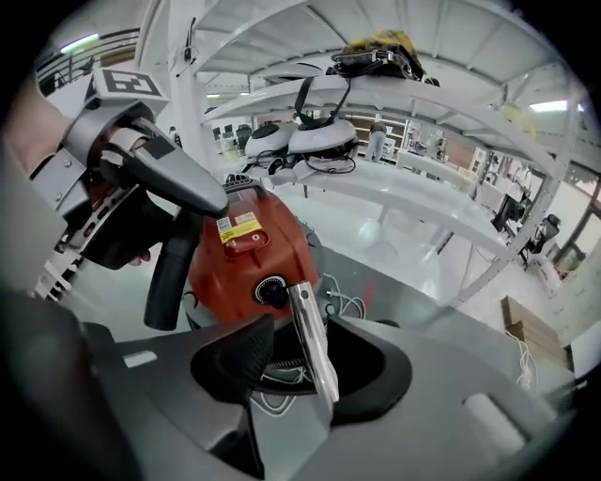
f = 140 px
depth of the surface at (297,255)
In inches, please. 7.6
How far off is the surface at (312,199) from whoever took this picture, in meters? 1.505
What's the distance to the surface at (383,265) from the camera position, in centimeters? 78.1
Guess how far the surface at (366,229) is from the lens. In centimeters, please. 106.5
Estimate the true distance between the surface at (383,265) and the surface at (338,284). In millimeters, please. 379
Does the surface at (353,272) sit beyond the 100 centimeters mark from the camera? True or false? false
